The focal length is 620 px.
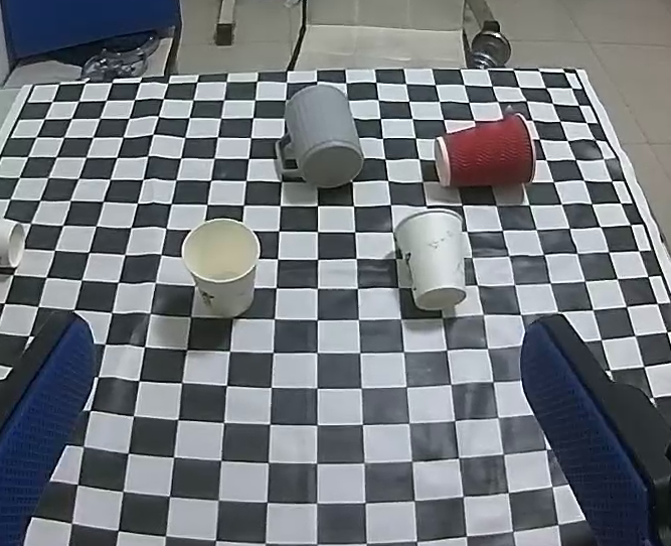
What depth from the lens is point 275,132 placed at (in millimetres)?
780

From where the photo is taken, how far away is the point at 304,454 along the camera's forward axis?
0.544 metres

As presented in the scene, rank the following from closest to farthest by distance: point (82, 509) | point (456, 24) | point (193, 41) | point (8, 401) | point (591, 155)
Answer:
point (8, 401)
point (82, 509)
point (591, 155)
point (456, 24)
point (193, 41)

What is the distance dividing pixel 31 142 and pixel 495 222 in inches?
23.96

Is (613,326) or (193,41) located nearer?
(613,326)

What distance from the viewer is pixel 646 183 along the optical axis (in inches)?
67.31

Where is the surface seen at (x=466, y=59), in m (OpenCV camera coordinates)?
(0.317, -0.497, 1.392)

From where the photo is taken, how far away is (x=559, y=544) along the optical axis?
494 mm

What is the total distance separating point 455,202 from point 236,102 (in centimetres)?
32.5

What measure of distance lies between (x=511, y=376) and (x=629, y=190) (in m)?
0.322

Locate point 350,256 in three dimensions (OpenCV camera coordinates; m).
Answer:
(0.016, -0.018, 0.671)

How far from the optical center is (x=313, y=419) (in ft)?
1.853

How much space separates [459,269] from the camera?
60.6cm

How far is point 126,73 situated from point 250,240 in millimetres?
914

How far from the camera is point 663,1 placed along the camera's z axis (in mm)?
2395

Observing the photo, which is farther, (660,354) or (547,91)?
(547,91)

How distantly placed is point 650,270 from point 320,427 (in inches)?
16.45

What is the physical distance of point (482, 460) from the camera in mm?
543

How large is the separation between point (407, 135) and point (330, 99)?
0.415 ft

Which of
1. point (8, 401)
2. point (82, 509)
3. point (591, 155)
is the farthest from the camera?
point (591, 155)

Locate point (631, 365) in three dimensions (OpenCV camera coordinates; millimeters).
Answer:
(308, 108, 597)

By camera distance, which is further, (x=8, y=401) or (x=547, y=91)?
(x=547, y=91)

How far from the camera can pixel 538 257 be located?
67.6 cm
